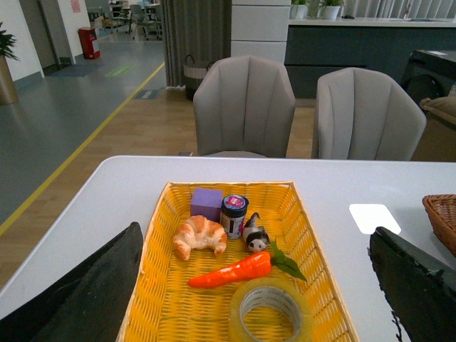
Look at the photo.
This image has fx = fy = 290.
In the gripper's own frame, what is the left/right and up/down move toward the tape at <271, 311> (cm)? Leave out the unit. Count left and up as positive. [-5.7, -32.2]
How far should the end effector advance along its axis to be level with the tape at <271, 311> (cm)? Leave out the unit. 19.0
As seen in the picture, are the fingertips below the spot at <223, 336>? no
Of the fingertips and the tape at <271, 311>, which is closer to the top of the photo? the fingertips
